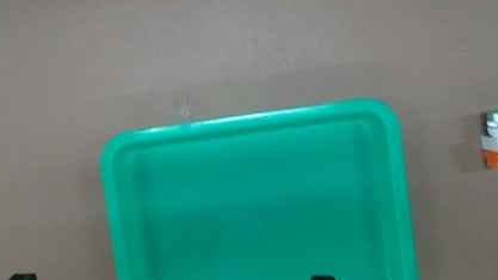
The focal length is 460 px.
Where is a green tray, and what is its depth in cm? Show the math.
Position in the image: (231, 210)
Edges: (113, 251), (408, 211)
Size in pixels = sqrt((408 - 113)^2 + (251 - 211)^2) = 298 px
Actual size: about 32.9 cm
Depth = focal length * actual size / size in pixels = 460 * 32.9 / 298 = 50.8 cm
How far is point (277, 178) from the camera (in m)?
0.54
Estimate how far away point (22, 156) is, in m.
0.56
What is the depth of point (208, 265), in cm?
54.7
